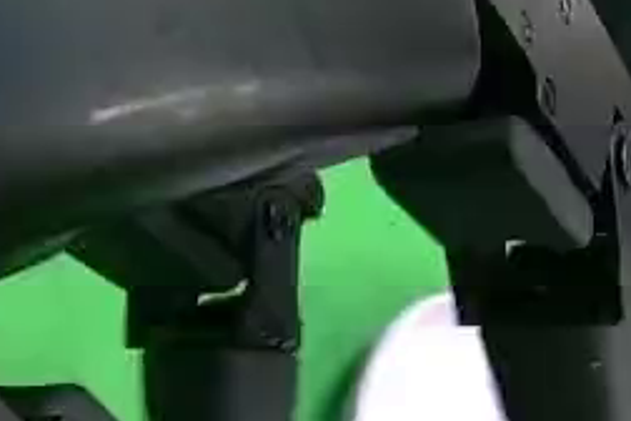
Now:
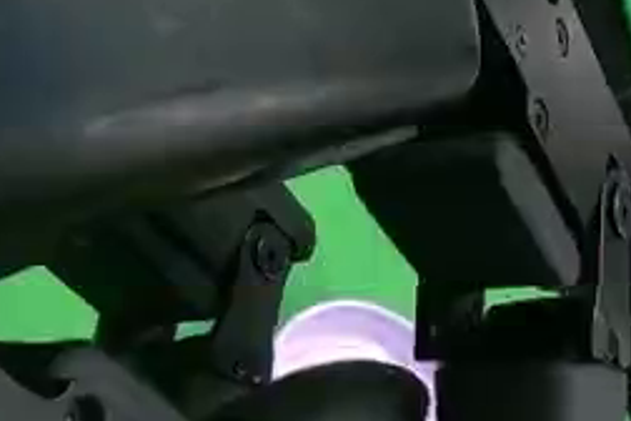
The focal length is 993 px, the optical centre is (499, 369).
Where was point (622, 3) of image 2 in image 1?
out of view
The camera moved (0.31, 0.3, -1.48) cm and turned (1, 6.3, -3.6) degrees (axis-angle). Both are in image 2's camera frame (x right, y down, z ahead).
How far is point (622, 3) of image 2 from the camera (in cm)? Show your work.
Match in image 1: out of view, so can't triangulate
Depth by eye: about 86.6 cm
